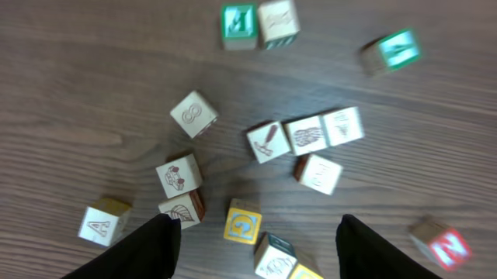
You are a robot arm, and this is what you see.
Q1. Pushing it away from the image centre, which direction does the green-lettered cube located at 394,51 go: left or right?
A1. right

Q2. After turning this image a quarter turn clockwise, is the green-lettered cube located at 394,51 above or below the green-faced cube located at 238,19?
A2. below

